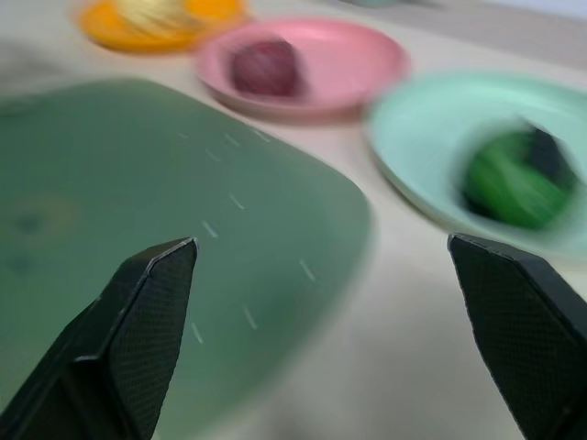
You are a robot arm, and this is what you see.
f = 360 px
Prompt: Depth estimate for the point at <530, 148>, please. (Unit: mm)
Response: 188

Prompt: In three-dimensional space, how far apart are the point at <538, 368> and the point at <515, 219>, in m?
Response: 0.144

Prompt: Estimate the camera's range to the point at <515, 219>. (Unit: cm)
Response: 18.6

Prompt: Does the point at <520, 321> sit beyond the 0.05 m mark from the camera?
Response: Yes

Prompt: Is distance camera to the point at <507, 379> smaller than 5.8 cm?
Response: No

